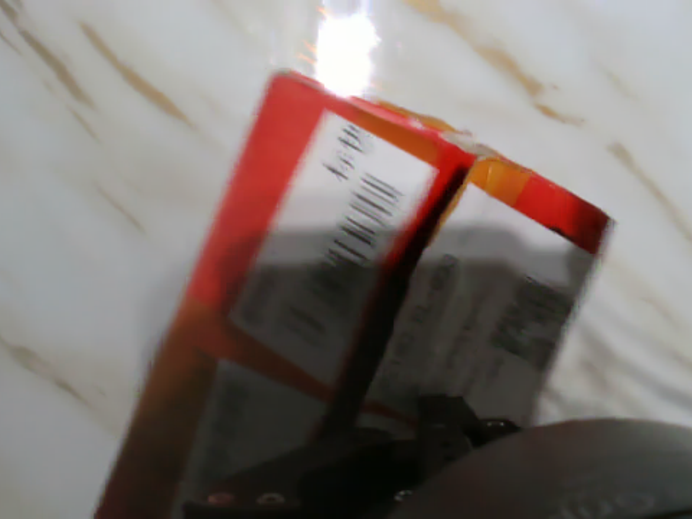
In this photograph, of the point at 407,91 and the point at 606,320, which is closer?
the point at 407,91

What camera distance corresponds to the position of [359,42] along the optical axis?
345 mm

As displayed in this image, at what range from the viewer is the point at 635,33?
353mm

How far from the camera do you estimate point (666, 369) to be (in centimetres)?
38.1

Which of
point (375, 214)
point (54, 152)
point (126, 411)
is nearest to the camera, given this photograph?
point (375, 214)

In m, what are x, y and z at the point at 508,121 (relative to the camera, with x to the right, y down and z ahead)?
(0.088, -0.075, 0.356)

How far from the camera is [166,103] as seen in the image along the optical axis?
1.123ft

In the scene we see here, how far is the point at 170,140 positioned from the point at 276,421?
193 millimetres

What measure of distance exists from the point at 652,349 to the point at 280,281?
0.868 ft

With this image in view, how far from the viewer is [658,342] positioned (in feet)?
1.24

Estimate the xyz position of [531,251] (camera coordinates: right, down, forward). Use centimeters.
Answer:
(6.1, -0.3, 21.6)

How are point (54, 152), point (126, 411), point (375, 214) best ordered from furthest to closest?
1. point (126, 411)
2. point (54, 152)
3. point (375, 214)

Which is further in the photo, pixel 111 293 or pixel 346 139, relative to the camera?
pixel 111 293

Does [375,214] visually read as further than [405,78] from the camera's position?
No

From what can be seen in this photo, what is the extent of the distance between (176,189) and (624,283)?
0.26 metres

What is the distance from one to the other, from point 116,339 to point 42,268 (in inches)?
2.14

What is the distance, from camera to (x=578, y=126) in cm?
35.8

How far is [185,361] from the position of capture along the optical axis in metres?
0.22

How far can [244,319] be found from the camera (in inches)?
8.30

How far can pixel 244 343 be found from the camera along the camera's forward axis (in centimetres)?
21.1

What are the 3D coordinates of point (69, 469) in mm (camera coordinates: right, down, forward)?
(-156, 119, 367)

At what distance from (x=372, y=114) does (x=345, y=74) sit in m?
0.15

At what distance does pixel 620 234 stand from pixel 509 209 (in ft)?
0.61
